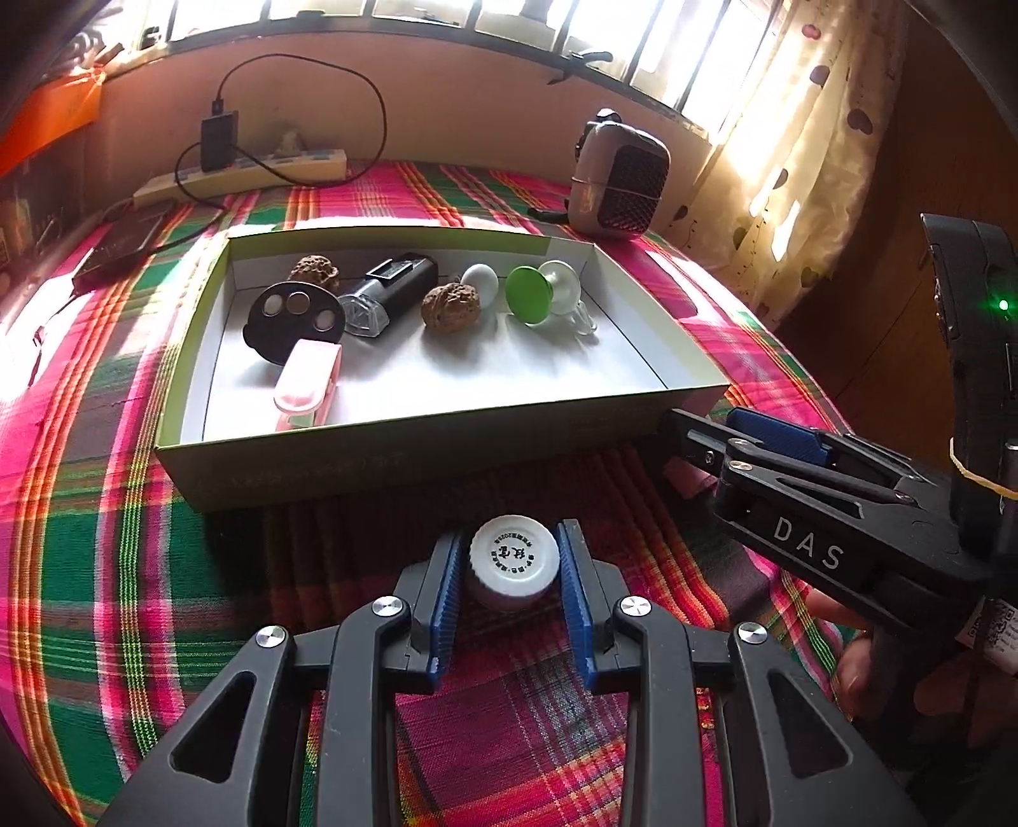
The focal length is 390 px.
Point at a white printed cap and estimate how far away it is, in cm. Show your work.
Pixel: (513, 559)
Endpoints: (514, 514), (514, 611)
Apparent size = 611 - 514 = 97 px
True size ≈ 2.9 cm
Depth = focal length * true size / apparent size = 390 * 2.9 / 97 = 11.7 cm
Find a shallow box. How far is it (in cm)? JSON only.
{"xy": [408, 444], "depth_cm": 11.8}
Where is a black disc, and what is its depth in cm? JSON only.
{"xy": [294, 317], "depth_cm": 14.9}
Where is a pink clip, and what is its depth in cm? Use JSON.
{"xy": [309, 378], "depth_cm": 12.1}
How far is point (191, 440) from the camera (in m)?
0.103
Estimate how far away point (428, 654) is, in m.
0.069
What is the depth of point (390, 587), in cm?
11.2
